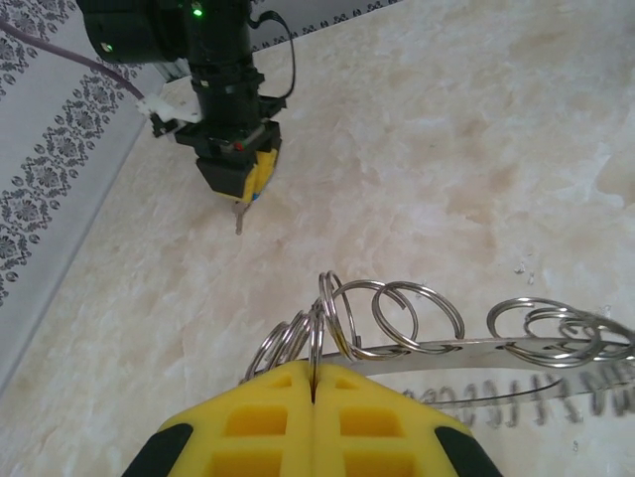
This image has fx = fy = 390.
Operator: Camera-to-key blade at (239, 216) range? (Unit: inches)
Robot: 17.5
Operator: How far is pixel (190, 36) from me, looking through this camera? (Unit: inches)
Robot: 11.9
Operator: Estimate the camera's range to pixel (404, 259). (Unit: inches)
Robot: 12.8
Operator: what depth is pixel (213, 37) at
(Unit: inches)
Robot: 11.7
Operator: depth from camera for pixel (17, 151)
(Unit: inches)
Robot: 21.1
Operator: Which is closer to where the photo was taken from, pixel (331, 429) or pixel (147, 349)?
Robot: pixel (331, 429)
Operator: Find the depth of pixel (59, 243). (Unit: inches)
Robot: 22.6
